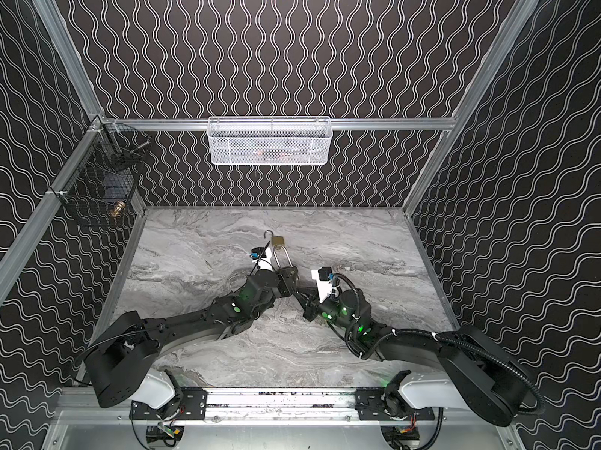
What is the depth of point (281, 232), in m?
1.155
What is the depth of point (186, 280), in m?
1.002
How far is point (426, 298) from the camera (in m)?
0.967
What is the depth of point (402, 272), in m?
1.028
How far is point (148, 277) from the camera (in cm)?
101.6
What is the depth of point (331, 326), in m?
0.752
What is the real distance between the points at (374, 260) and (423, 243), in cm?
27.9
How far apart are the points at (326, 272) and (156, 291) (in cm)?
60.2
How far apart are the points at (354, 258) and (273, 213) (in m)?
0.384
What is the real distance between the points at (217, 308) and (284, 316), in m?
0.378
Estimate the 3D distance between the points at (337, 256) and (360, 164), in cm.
37.4
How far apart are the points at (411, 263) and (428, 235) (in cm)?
17.6
